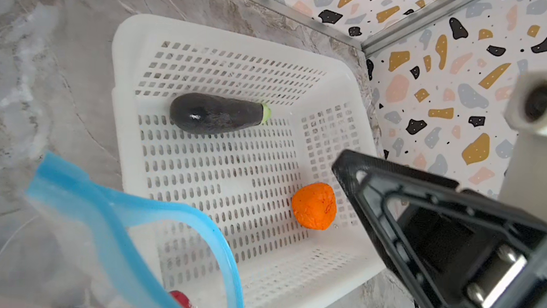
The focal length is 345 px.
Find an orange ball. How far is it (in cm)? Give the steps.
Position in the image: (314, 205)
Edge pixels: (293, 213), (336, 202)
Size in pixels = sqrt((336 - 293)^2 + (213 - 202)^2) = 44 px
True size ≈ 5.9 cm
Depth = focal length * true size / size in pixels = 345 * 5.9 / 44 = 46.3 cm
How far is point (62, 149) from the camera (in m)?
0.312
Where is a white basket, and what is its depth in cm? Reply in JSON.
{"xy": [120, 126], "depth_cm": 24.6}
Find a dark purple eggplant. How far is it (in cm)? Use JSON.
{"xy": [217, 115], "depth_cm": 38.7}
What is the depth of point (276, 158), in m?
0.501
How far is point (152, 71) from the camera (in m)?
0.331
